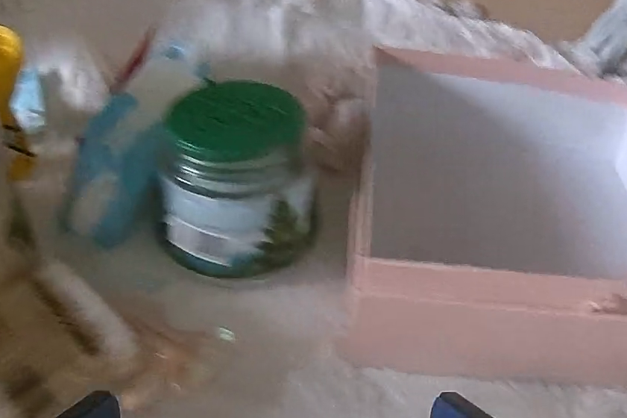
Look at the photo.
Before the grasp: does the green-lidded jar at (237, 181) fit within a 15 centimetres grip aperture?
yes
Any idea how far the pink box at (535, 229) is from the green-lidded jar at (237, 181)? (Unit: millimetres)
191 millimetres
